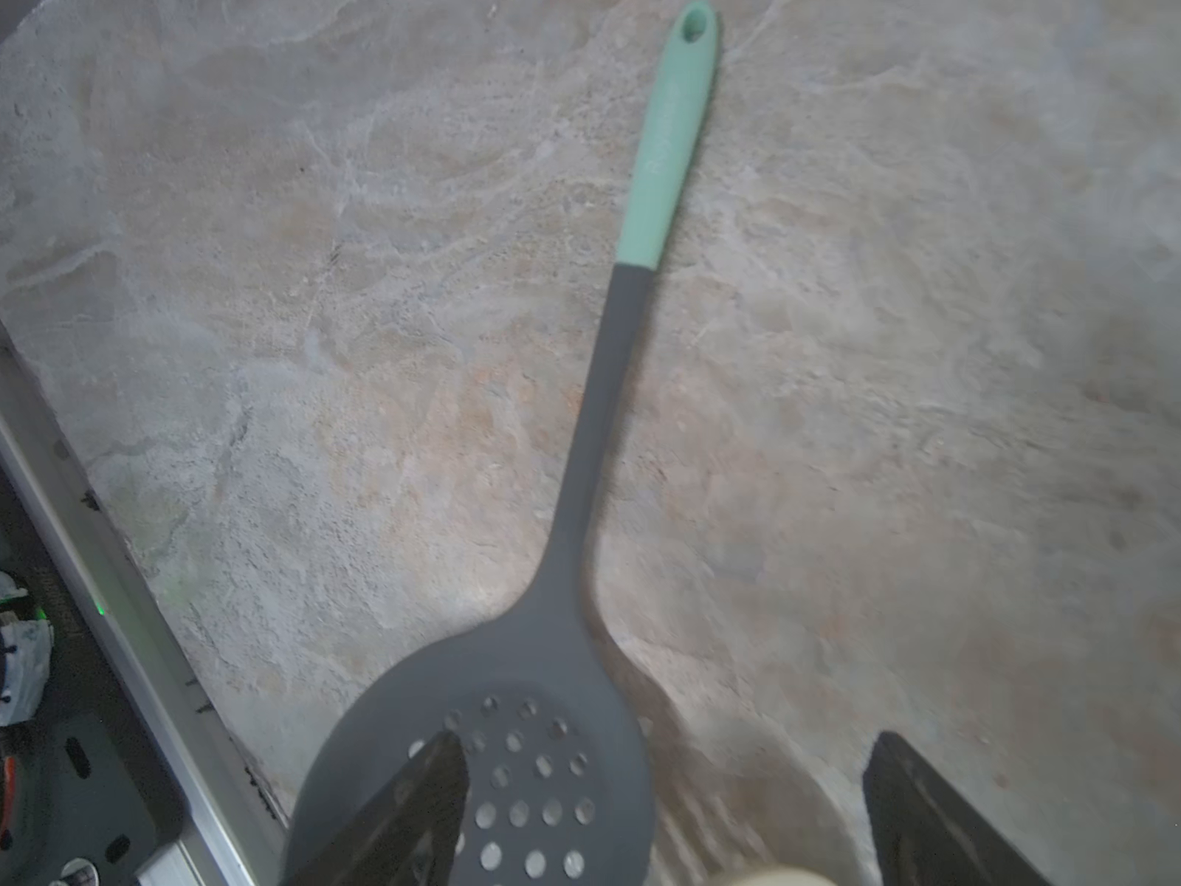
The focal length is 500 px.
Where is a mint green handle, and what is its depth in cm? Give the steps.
Pixel: (691, 47)
Opposite edges: (643, 127), (695, 140)
Apparent span = sqrt((695 - 643)^2 + (140 - 127)^2) = 54 px
Actual span ≈ 2.1 cm
Distance from the camera = focal length * actual span / apparent span = 500 * 2.1 / 54 = 19.4 cm
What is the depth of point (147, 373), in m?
0.220
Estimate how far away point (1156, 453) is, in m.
0.167
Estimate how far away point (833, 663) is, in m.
0.173
